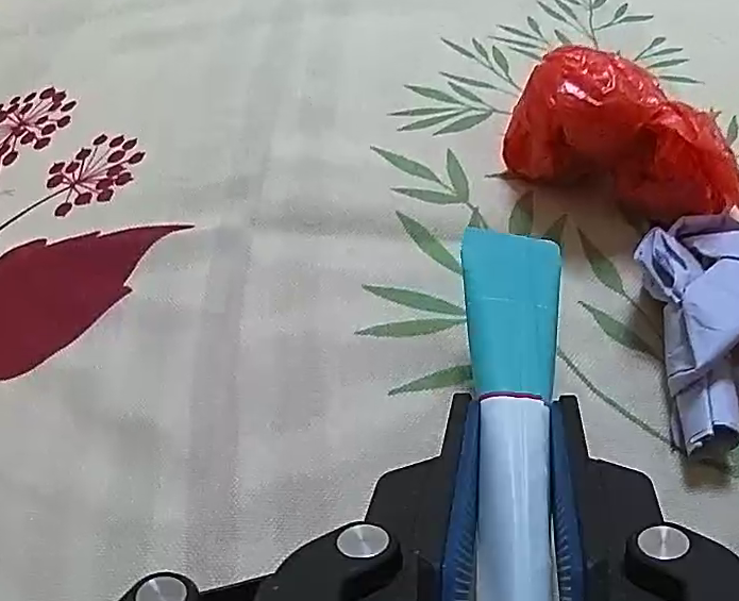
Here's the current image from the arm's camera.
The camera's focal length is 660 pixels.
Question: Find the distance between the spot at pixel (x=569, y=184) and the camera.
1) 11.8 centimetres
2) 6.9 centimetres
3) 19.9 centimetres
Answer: 3)

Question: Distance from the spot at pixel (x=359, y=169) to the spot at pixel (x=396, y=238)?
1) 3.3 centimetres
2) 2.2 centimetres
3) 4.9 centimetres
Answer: 1)

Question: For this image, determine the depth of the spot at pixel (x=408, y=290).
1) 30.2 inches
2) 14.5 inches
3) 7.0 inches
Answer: 3)

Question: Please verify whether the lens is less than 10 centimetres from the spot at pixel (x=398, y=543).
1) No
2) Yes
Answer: 2)

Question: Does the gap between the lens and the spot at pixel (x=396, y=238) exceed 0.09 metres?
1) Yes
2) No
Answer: 1)

